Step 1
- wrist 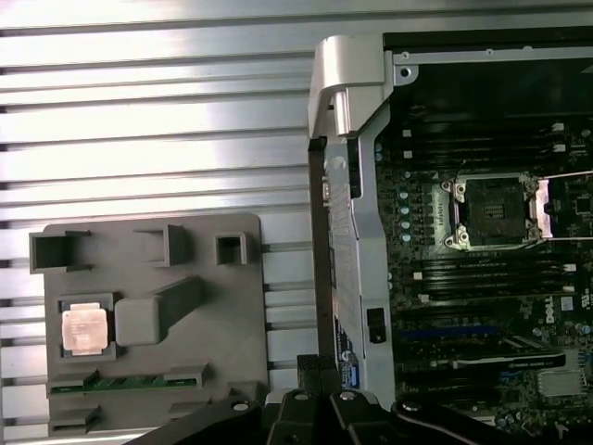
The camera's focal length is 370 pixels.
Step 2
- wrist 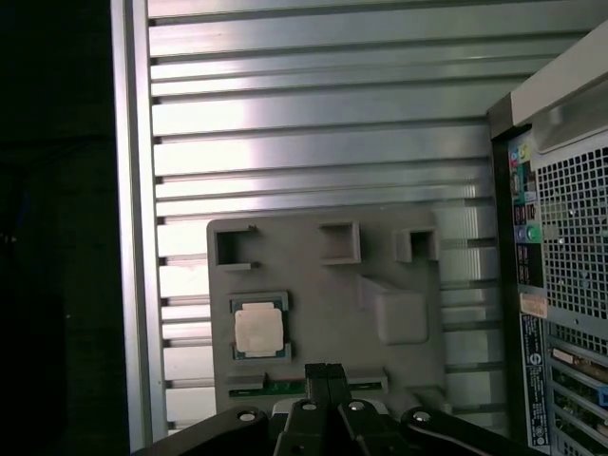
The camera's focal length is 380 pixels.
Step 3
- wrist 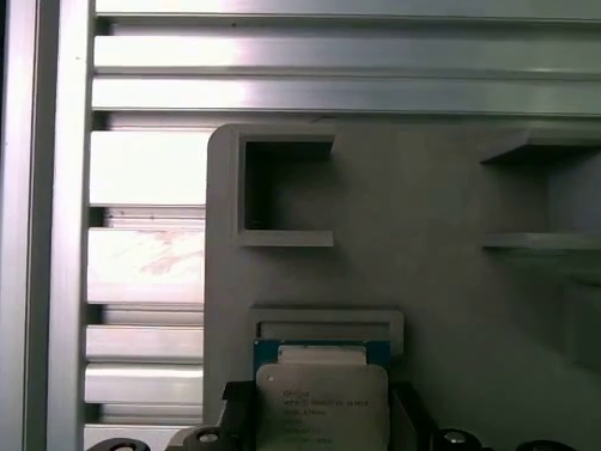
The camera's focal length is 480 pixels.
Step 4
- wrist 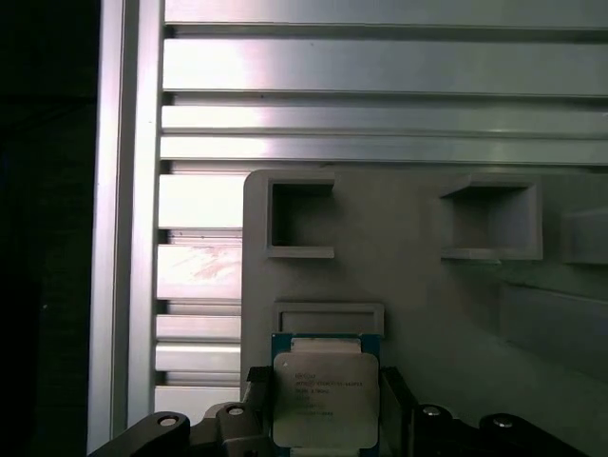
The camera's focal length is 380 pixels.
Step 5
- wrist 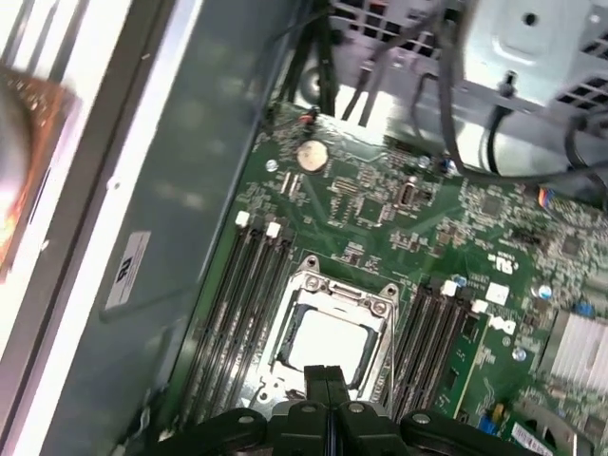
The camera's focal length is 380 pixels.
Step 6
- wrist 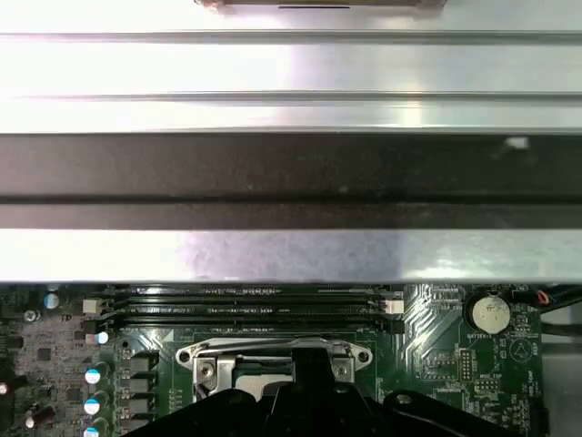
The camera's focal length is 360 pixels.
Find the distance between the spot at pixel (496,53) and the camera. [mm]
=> 224
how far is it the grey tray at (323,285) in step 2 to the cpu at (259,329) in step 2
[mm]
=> 72
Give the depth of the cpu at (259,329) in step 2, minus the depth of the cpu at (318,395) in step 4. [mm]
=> 193
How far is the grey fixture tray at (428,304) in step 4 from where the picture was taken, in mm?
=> 206
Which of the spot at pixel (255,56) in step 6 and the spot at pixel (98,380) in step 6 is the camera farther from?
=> spot at pixel (255,56) in step 6
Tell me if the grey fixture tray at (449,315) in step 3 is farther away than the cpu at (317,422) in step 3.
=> Yep
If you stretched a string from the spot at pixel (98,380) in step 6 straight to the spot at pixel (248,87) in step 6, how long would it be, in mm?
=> 182
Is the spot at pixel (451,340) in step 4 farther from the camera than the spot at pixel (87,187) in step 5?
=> Yep
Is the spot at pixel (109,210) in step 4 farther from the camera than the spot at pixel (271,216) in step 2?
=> Nope
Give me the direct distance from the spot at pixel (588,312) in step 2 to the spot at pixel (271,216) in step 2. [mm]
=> 261
